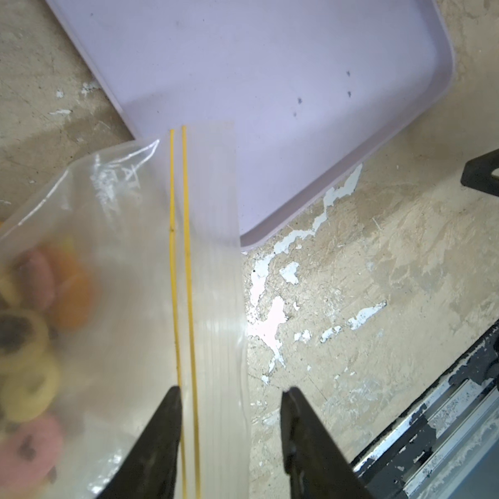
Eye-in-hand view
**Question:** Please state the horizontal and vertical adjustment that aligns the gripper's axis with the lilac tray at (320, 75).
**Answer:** right 6.5 centimetres; up 10.1 centimetres

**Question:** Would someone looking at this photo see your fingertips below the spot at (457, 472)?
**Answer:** no

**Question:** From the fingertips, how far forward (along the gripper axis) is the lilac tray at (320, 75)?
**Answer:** roughly 17.9 centimetres

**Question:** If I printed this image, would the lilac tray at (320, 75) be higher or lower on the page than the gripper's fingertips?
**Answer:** higher

